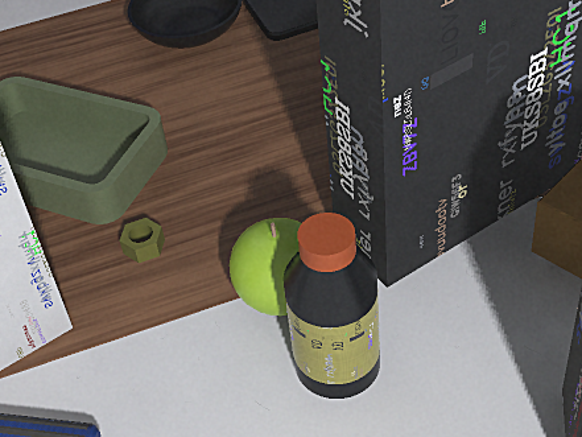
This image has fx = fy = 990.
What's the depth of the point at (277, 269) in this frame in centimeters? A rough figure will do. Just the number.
58
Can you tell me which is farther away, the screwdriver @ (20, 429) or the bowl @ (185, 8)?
bowl
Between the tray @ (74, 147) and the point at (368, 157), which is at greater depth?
tray @ (74, 147)
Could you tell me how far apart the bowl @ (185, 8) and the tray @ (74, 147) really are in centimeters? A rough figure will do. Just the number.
19
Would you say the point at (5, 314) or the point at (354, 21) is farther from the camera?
point at (5, 314)
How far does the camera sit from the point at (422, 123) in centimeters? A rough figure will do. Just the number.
55
